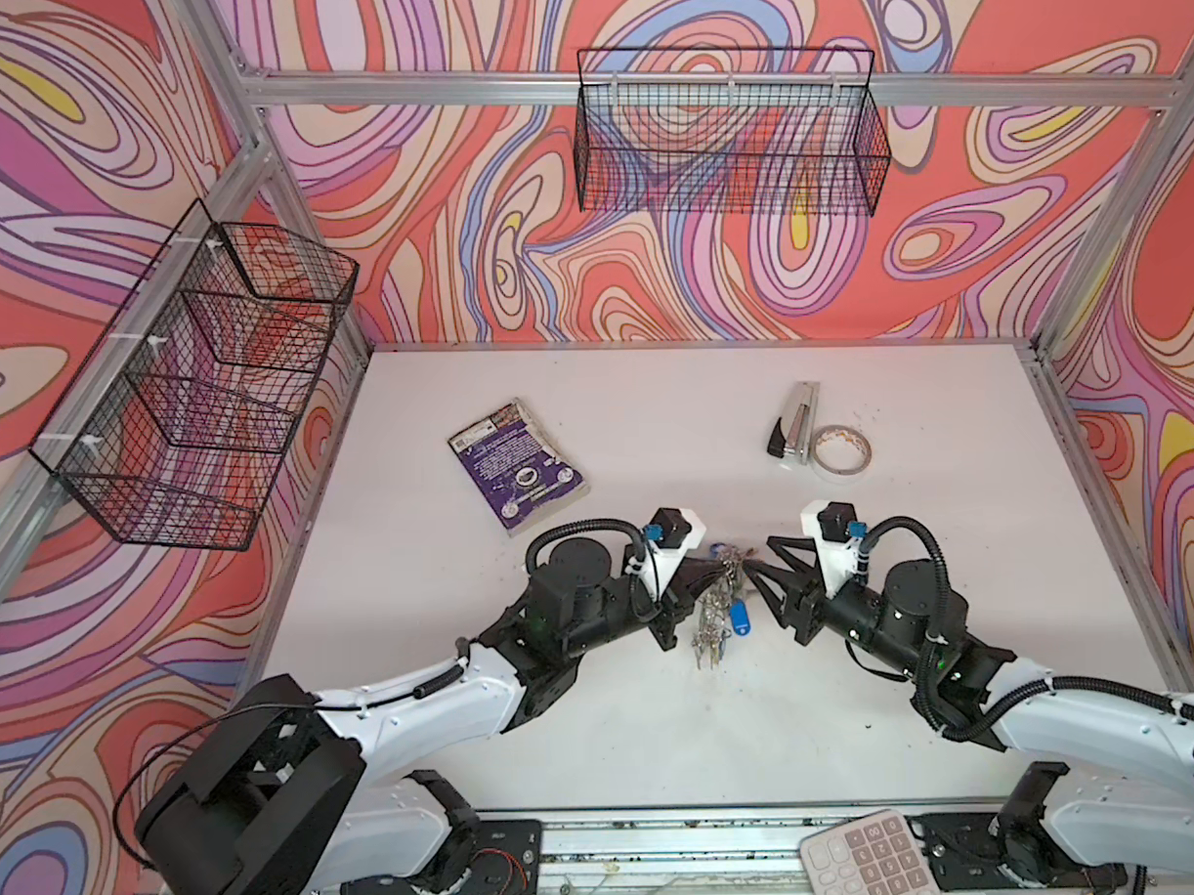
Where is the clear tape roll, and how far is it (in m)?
(839, 448), 1.097 m
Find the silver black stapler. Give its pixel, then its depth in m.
(791, 437), 1.091 m
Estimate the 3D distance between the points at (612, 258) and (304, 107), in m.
0.47
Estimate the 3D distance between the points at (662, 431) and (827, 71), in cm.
55.3
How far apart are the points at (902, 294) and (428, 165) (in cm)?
78.2
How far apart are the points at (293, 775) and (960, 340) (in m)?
1.19
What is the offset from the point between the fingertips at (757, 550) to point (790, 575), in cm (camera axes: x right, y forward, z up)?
2.6, -7.2, -1.2
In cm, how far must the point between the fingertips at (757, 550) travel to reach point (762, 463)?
30.5
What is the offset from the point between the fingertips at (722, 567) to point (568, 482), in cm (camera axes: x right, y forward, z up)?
-20.7, 23.7, 7.2
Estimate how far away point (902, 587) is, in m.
0.64
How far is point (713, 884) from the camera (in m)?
0.74
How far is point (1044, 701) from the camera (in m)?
0.57
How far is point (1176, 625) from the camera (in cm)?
97.2
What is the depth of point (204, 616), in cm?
85.5
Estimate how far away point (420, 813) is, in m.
0.60
